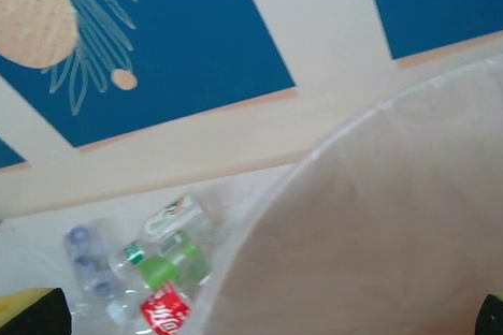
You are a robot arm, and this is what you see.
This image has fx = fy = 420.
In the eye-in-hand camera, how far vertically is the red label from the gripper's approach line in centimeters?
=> down 30.0 cm
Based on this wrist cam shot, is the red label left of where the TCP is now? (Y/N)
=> Y
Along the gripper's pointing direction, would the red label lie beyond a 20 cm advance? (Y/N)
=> Y
